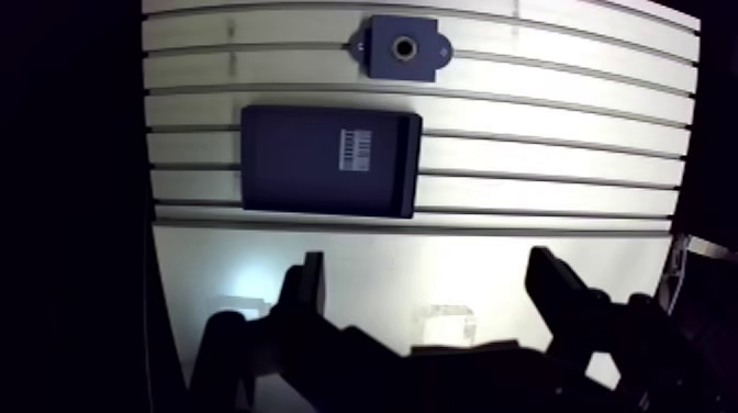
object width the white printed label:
3.7cm
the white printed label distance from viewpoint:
50.8cm
